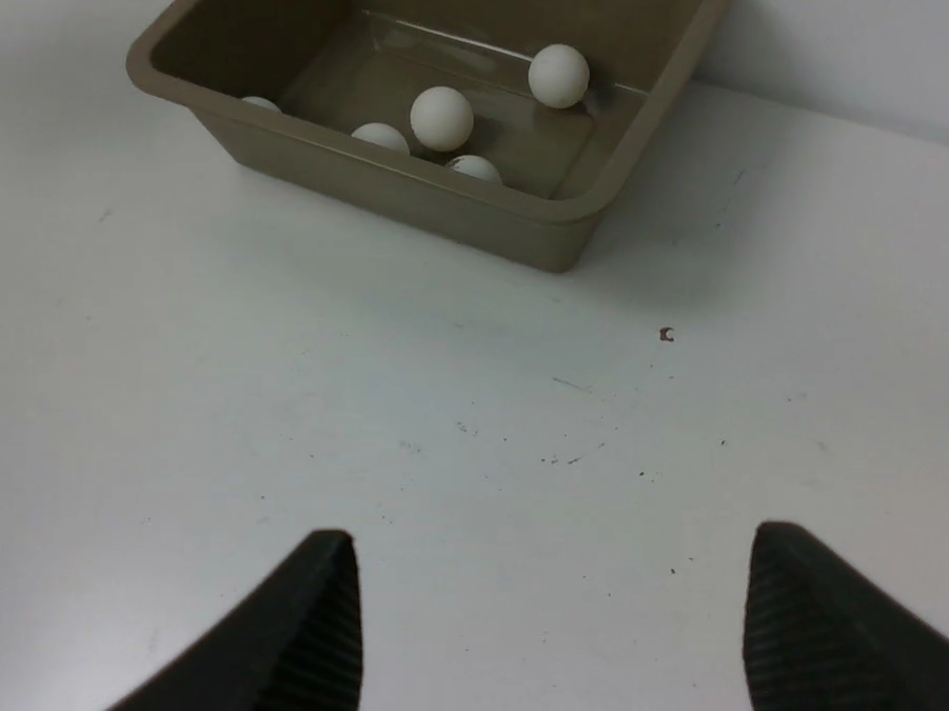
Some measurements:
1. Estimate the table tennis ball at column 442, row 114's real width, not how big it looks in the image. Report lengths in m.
0.039m.
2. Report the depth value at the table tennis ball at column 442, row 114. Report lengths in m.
0.589m.
